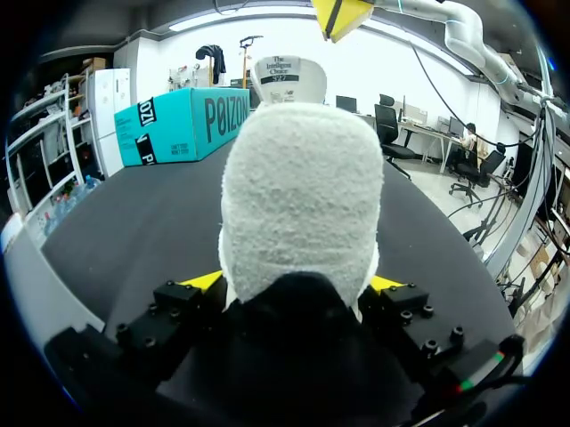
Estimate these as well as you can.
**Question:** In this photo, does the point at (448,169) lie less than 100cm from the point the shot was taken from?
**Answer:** No

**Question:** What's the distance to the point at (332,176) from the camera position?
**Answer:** Roughly 4.9cm.

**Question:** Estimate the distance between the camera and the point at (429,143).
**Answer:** Roughly 286.2cm.

